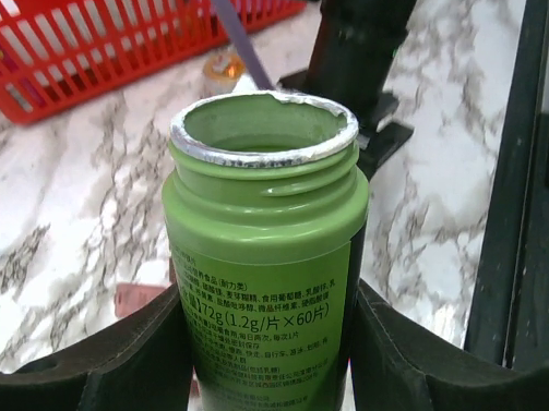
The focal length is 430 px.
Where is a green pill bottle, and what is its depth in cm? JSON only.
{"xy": [265, 192], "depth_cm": 8.1}
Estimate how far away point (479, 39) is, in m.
0.53
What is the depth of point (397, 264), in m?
0.37
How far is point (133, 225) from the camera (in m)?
0.39
